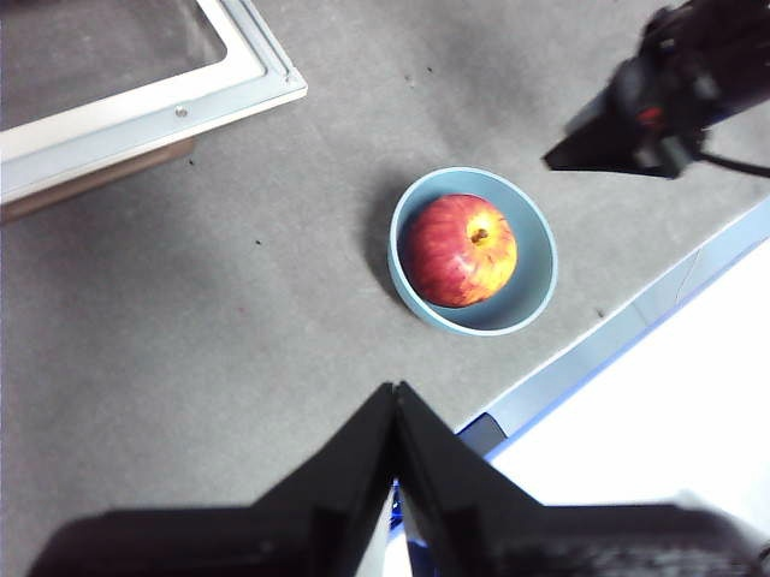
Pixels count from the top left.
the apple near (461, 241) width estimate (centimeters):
7.3
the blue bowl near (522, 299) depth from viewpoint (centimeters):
38.0
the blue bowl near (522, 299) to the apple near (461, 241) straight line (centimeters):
6.8
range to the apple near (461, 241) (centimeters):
34.8
